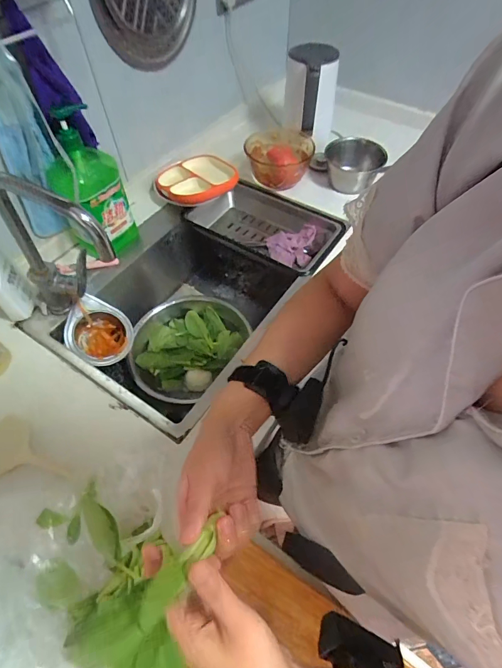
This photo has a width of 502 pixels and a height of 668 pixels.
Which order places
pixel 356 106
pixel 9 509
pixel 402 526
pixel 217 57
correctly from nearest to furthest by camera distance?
pixel 402 526
pixel 9 509
pixel 217 57
pixel 356 106

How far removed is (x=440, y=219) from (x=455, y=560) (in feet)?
0.676

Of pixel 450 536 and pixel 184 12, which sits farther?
pixel 184 12

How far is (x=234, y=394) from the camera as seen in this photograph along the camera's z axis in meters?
0.376

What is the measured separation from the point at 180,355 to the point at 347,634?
2.170ft

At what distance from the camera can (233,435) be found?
35.4 cm

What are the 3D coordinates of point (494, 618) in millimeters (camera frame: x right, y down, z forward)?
(121, 142, 181)

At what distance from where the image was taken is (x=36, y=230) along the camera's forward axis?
753mm

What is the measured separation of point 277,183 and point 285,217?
8.5 cm

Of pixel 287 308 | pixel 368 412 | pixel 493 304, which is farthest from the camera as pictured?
pixel 287 308

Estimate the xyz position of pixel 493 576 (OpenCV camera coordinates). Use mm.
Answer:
(125, 125, 187)

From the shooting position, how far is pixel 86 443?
609 millimetres

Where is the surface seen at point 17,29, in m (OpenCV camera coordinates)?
(-0.333, -0.433, 0.517)

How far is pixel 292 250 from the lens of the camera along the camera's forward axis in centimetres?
89.5

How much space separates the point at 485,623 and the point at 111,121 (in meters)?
1.019

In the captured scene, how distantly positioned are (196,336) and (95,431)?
1.269 ft

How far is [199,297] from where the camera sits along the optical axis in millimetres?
946

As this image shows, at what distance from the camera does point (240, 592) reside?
473mm

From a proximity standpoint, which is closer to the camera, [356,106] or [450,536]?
[450,536]

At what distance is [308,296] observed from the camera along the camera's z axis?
16.48 inches

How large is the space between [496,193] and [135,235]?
799 millimetres

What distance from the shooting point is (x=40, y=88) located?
0.571 metres

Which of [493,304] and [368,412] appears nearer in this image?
[493,304]
